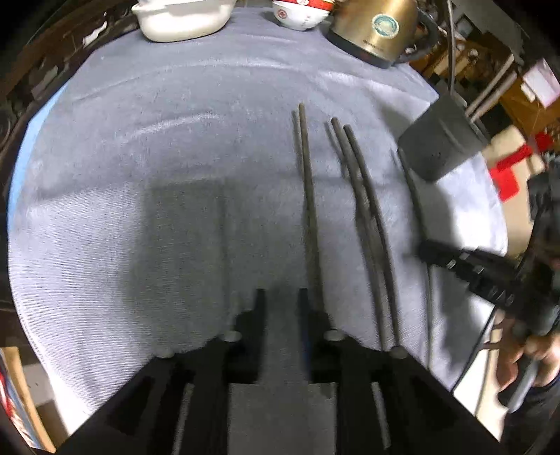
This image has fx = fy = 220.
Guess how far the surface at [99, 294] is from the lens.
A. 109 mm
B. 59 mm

A. 109 mm

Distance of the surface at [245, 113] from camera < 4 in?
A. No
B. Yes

A. No

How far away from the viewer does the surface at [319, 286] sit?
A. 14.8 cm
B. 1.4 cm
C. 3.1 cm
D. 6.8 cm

A. 14.8 cm

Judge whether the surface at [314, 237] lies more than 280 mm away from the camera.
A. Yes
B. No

B. No

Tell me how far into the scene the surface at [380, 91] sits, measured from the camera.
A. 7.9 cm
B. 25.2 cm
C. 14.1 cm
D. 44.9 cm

B. 25.2 cm

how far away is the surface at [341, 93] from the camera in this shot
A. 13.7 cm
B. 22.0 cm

B. 22.0 cm

